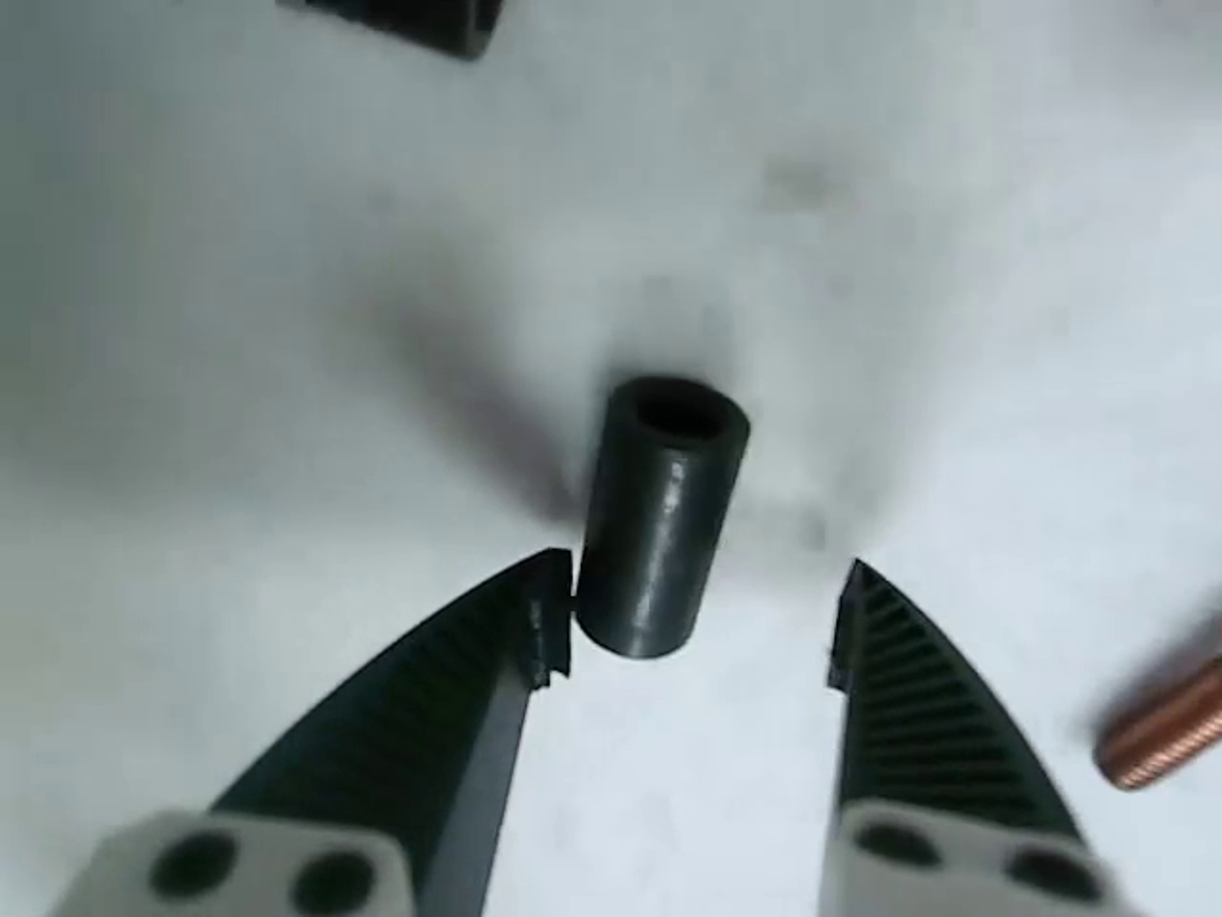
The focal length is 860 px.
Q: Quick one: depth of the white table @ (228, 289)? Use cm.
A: 12.9 cm
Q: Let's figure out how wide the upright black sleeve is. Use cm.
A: 2.1 cm
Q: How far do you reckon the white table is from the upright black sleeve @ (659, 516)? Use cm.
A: 7.3 cm
